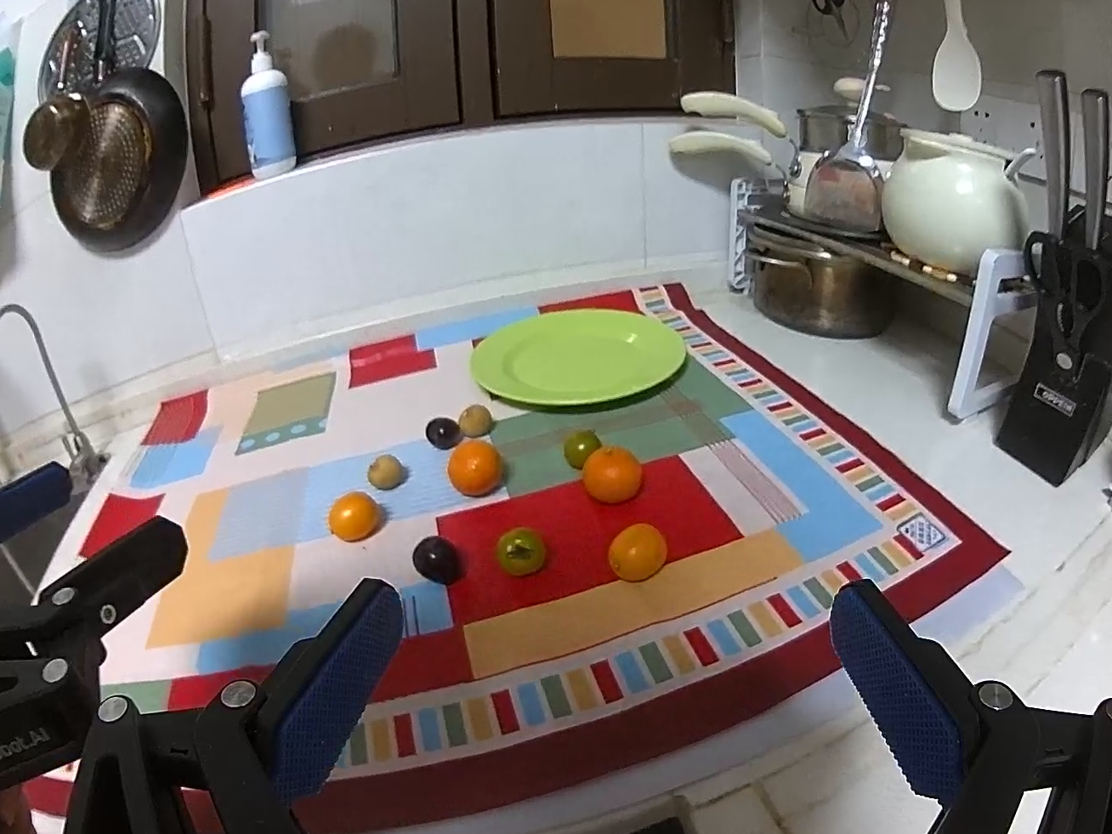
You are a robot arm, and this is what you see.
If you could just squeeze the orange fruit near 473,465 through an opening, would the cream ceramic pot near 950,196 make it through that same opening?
No.
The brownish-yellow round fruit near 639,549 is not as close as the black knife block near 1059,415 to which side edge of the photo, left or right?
Right.
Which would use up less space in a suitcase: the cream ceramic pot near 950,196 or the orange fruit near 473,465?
The orange fruit.
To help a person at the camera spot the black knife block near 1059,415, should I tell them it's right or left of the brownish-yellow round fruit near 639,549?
Right.
